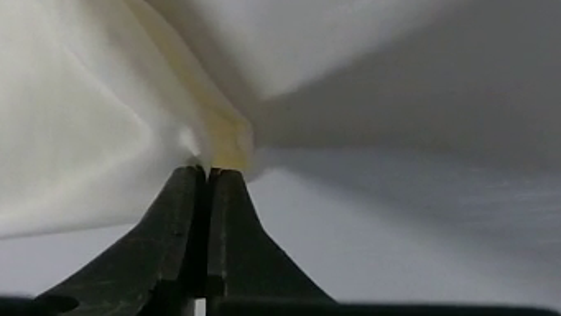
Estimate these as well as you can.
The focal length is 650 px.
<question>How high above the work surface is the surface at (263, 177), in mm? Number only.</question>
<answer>0</answer>
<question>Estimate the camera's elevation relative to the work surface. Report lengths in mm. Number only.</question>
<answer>93</answer>
